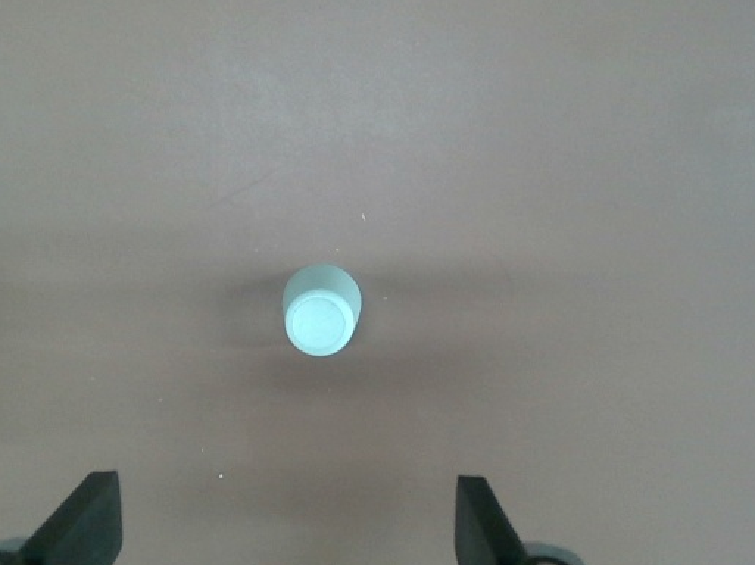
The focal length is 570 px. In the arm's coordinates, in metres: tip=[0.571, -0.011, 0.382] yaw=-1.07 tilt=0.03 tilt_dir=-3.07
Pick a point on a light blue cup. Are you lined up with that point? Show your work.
Light blue cup: at (323, 295)
Spot straight below the gripper: (319, 303)
Gap right in the image ≈ 0.002 m
Gap up in the image ≈ 0.006 m
Image right, in the arm's axes = (cos(yaw), sin(yaw)) = (cos(-1.07), sin(-1.07)) = (0.480, -0.877)
Image up, in the arm's axes = (-sin(yaw), cos(yaw)) = (0.877, 0.480)
Move = gap right * image right + gap up * image up = 0.002 * (0.480, -0.877) + 0.006 * (0.877, 0.480) = (0.006, 0.001) m
Goal = tip + move = (0.571, -0.011) + (0.006, 0.001) = (0.577, -0.010) m
Length of the move = sqrt(0.006^2 + 0.001^2) = 0.006 m
Lined up (within 0.02 m)? 0.006 < 0.02, so yes
